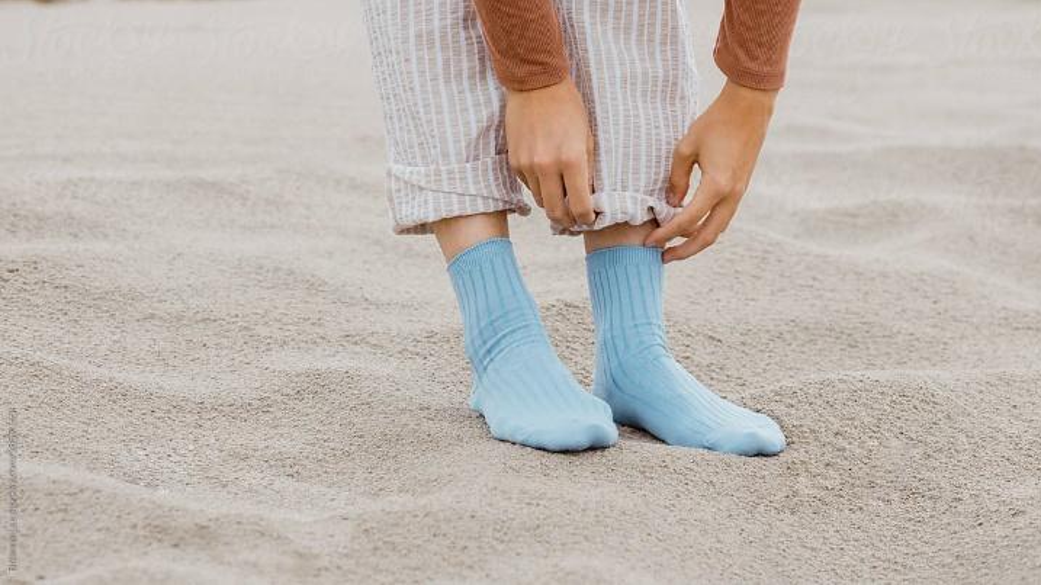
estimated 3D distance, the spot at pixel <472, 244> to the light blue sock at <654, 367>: 0.21 m.
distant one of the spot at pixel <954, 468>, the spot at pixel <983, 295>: The spot at pixel <983, 295>.
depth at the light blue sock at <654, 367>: 2.11 m.
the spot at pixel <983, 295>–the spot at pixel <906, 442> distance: 0.49 m.
